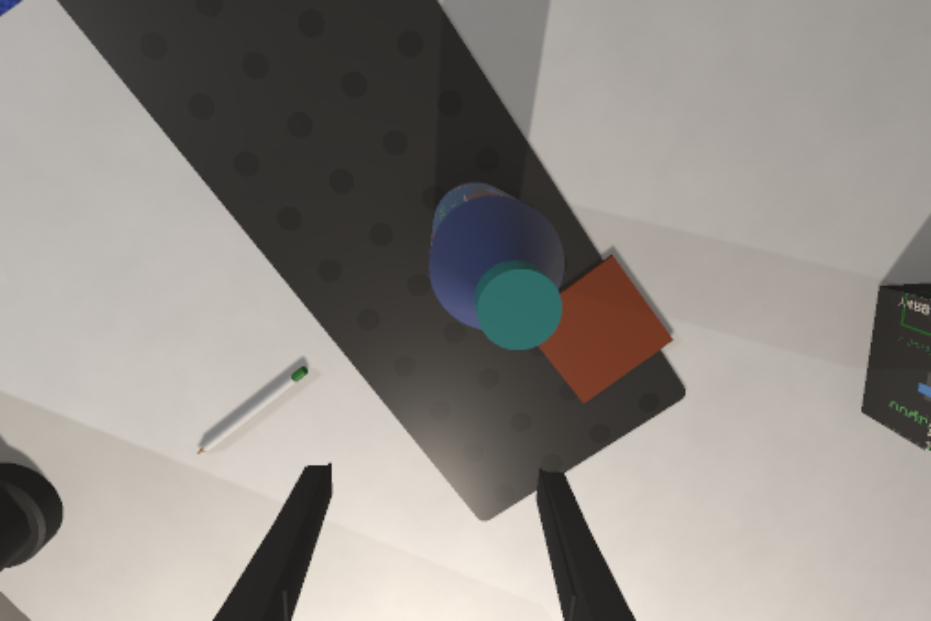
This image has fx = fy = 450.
Q: Does the tile at pixel x=602, y=330 lie closer than 73cm to the tips of the claw? Yes or no?
A: Yes.
Q: How close are the fingertips to the pen, distance-wise?
A: 33.8cm.
Q: Measure how far the bottle is from the gripper's fingertips.
A: 7.0cm.
Q: How far away does point x=28, y=310 sit from the point where this was shot?
A: 36.6cm.
